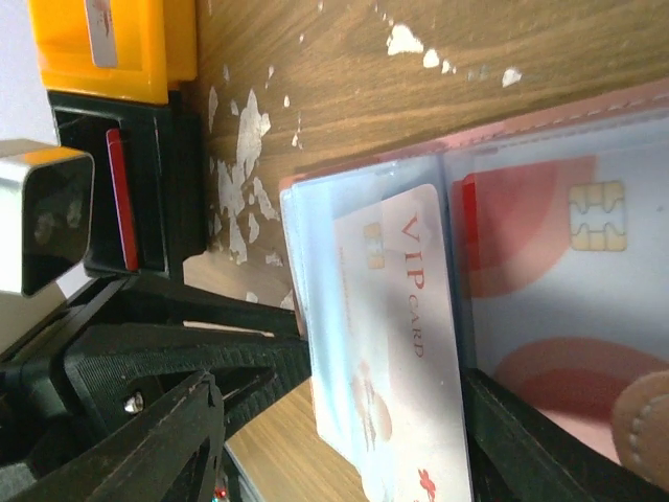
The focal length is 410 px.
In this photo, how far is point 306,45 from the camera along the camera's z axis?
144 millimetres

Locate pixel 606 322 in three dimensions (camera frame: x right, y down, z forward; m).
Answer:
(0.046, 0.012, 0.068)

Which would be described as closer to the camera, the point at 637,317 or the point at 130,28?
the point at 637,317

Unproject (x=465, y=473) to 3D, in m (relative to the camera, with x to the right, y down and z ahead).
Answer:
(0.027, 0.047, 0.086)

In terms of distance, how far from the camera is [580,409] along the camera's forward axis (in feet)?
0.244

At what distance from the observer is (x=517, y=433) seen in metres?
0.066

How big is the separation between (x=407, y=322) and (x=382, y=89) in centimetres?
6.6

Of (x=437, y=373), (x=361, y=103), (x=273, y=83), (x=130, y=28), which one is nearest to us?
(x=437, y=373)

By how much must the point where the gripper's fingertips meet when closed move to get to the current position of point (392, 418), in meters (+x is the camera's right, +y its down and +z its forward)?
(0.014, 0.010, 0.011)

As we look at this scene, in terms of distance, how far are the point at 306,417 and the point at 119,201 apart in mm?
169

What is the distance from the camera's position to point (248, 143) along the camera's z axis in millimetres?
202

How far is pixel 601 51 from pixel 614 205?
0.088 feet

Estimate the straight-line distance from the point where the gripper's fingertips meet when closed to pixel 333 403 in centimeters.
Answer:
4.5

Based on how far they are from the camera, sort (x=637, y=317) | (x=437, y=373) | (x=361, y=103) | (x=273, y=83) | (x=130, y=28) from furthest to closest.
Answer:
1. (x=130, y=28)
2. (x=273, y=83)
3. (x=361, y=103)
4. (x=437, y=373)
5. (x=637, y=317)

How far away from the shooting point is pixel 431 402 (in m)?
0.093

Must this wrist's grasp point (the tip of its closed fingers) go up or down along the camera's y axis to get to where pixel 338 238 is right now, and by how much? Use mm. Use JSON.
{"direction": "up", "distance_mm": 37}

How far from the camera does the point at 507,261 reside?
0.081 metres

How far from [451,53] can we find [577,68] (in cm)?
3.0

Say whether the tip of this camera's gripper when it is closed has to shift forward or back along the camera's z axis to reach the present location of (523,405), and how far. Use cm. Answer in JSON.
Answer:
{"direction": "back", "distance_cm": 2.3}

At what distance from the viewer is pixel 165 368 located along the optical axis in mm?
136

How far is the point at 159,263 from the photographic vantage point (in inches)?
10.48

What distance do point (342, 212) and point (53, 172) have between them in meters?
0.091

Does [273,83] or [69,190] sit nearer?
[69,190]

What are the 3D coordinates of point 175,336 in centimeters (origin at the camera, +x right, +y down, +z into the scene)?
(-5.6, 2.9, 14.3)

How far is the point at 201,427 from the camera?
0.085 m

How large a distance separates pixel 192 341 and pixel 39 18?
300 millimetres

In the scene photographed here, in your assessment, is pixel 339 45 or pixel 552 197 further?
pixel 339 45
